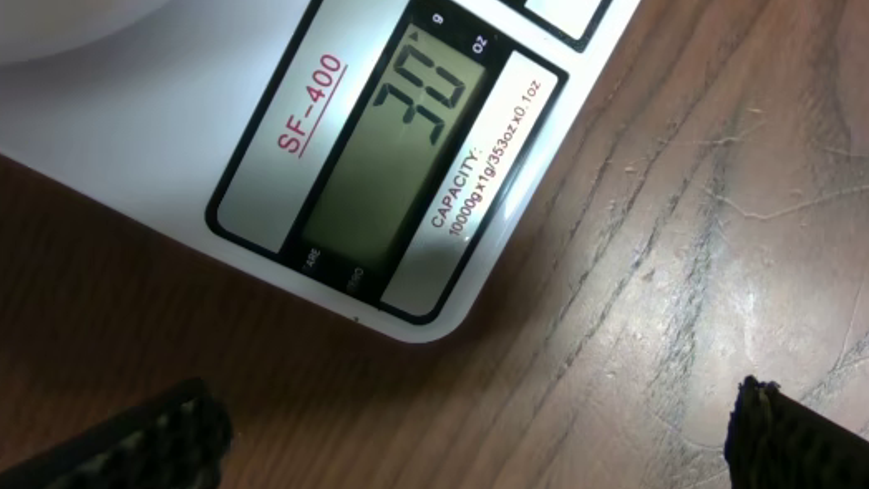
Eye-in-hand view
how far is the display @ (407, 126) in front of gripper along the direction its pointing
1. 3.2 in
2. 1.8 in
2.
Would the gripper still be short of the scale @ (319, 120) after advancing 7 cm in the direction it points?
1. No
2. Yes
1.
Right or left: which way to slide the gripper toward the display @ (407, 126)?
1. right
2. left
2.
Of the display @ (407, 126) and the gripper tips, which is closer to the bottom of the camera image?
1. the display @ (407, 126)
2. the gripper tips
2.
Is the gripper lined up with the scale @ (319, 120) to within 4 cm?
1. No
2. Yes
1.
